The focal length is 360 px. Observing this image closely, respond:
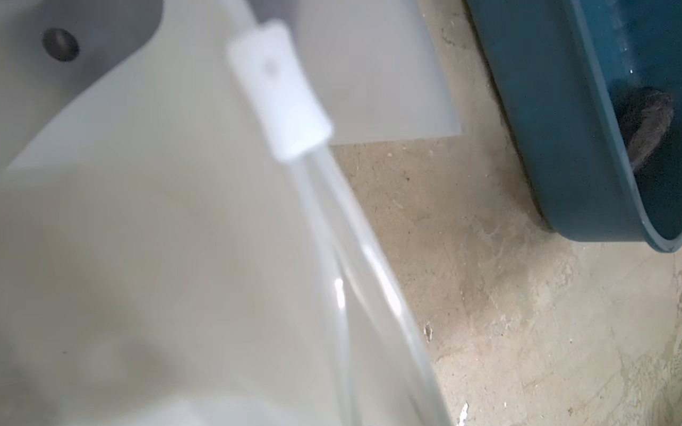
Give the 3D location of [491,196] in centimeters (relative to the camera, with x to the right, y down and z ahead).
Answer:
(10.6, -1.0, 24.7)

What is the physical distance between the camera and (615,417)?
29.2 cm

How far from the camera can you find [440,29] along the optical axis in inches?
9.59

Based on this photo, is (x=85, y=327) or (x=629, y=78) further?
(x=629, y=78)

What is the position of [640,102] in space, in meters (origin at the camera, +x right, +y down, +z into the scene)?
(0.281, -0.096, 0.327)

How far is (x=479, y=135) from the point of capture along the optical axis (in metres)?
0.249

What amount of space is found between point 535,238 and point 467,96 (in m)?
0.114

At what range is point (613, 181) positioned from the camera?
211mm

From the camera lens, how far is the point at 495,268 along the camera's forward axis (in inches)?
9.41

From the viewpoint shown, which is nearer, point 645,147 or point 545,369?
point 545,369

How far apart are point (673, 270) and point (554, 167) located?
0.977 ft

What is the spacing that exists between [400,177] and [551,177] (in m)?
0.121

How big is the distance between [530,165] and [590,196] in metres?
0.046

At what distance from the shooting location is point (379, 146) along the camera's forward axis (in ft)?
0.670

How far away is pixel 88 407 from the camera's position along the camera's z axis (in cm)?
12.5

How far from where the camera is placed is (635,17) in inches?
13.67

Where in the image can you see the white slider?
[280, 90]
